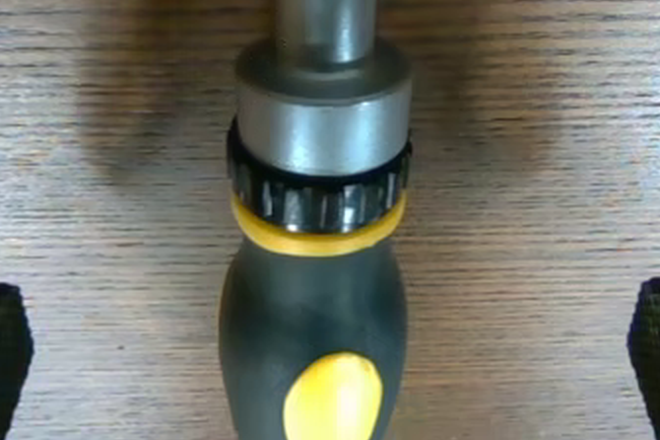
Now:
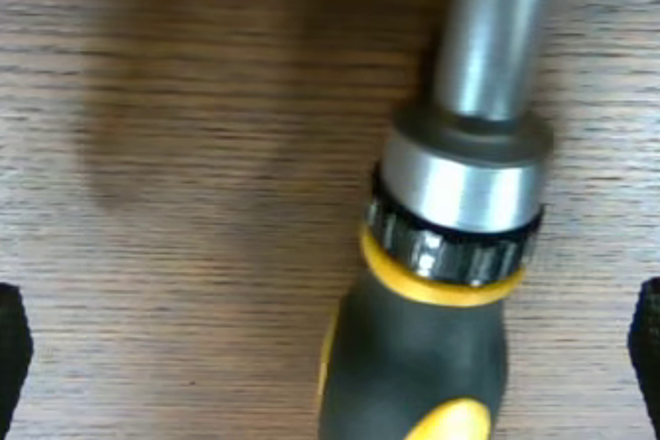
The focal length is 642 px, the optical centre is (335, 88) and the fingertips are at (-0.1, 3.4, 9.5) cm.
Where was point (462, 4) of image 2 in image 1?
out of view
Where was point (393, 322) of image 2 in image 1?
[267, 279]
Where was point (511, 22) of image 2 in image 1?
out of view
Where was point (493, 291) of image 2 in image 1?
[362, 236]
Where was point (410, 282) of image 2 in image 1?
[273, 236]
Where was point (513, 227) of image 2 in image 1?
[369, 168]
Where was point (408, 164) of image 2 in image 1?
[253, 112]
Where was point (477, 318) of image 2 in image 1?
[353, 267]
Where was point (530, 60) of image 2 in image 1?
out of view
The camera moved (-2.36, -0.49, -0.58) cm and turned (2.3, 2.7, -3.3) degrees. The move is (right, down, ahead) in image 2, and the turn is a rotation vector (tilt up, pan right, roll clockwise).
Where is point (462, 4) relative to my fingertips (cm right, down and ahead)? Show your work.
Same point in image 1: out of view, so can't triangulate
Depth by eye ≈ 7.8 cm
Right of the camera = (x - centre x) · depth / focal length = (462 - 335) · 7.8 / 642 = 1.5 cm
Down from the camera = (y - centre y) · depth / focal length = (4 - 88) · 7.8 / 642 = -1.0 cm
Offset = (right, down, depth) - fingertips = (1.5, -1.0, 7.8) - (-0.1, 3.4, 9.5) = (1.6, -4.4, -1.7) cm
Is that point where the fingertips would close? no
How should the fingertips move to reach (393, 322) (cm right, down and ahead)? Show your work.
Same point in image 1: (267, 279)
Lens distortion: small
Corrected for the turn = (267, 279) rotated by (-2.3, -2.7, 3.3) degrees = (223, 304)
Shift in x = 223 - 393 = -170 px
Pixels from centre = 223 - 335 = -112 px
Depth = (focal length · move right - pixels from centre · move ahead) / shift = (642 · (-2.36) - (-112) · (-0.58)) / (-170) = (-1515.12 - 64.96) / (-170) = -1580.08 / (-170) = 9.3 cm
Right of the camera = (x - centre x) · depth / focal length = (393 - 335) · 9.3 / 642 = 0.8 cm
Down from the camera = (y - centre y) · depth / focal length = (322 - 88) · 9.3 / 642 = 3.4 cm
Offset = (right, down, depth) - fingertips = (0.8, 3.4, 9.3) - (-0.1, 3.4, 9.5) = (0.9, 0.0, -0.2) cm
Is that point where the fingertips would close? yes
